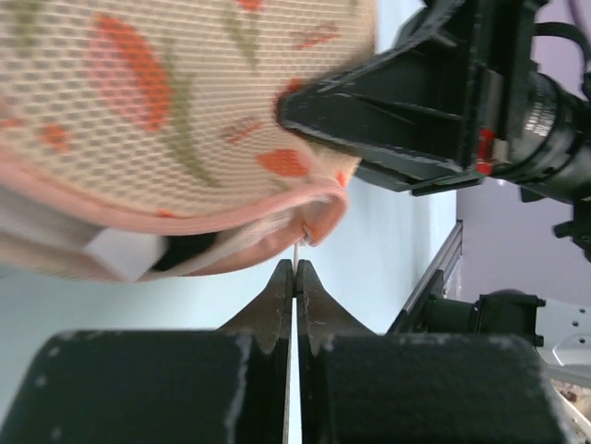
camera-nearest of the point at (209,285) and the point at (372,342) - The point at (372,342)
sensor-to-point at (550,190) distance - 8 inches
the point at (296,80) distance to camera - 6 inches
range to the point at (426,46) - 6 inches
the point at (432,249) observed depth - 22 inches
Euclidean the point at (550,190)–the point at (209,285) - 8 inches
